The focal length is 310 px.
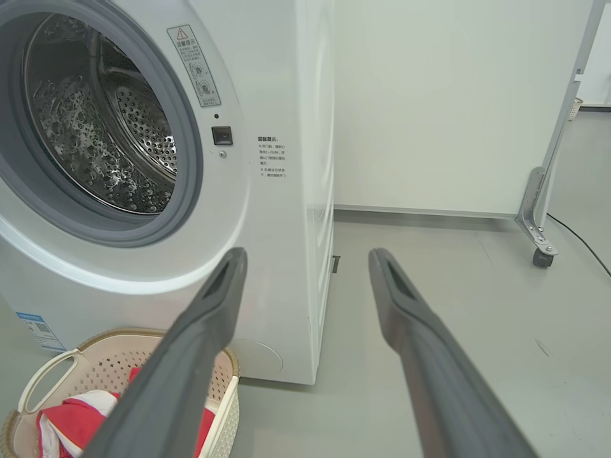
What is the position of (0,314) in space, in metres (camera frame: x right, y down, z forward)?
(-0.781, 0.216, 0.726)

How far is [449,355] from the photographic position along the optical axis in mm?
67

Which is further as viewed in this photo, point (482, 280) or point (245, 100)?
point (482, 280)

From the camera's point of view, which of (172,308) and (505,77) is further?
(505,77)

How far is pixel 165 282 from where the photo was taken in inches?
17.70

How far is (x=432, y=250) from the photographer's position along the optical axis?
92.1 cm

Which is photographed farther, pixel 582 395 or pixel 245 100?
pixel 582 395

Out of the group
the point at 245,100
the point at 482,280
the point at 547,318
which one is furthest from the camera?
the point at 482,280

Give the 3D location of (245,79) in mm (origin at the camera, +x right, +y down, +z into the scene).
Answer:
(-58, -141, 303)

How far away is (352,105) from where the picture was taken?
868 mm

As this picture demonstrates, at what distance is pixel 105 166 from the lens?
667 millimetres

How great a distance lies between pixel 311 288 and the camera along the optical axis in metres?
0.432

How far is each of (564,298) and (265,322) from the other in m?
0.718

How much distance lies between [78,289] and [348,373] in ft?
1.594

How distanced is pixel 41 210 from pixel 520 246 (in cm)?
112.2

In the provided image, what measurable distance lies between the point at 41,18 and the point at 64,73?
0.905 ft

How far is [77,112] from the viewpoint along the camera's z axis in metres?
0.641

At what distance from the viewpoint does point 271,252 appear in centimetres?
38.7

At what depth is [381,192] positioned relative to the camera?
3.181 ft

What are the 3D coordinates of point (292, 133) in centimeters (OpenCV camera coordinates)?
(-1.4, -9.6, 32.0)

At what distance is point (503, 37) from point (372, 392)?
0.831 meters

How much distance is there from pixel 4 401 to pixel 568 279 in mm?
1276

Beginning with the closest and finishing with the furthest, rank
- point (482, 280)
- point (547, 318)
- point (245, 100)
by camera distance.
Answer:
point (245, 100), point (547, 318), point (482, 280)
